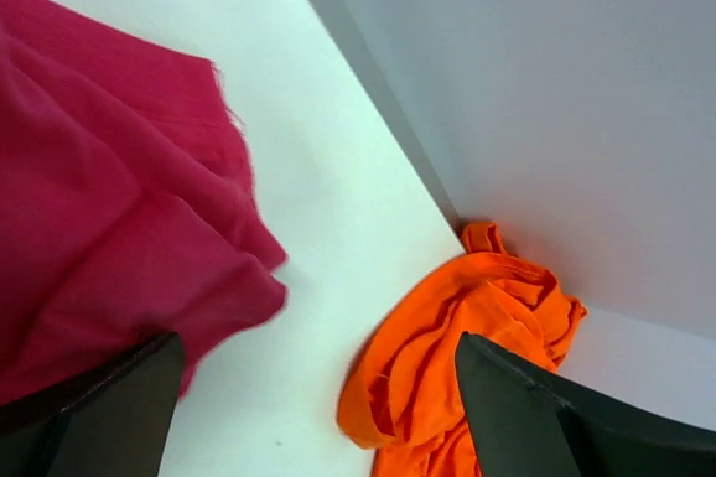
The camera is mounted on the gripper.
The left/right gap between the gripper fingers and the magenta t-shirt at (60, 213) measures 63 mm to the left.
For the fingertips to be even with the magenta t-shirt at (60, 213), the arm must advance 7 mm.
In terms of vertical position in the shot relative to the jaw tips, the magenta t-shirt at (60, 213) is further up.
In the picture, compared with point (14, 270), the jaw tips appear lower.
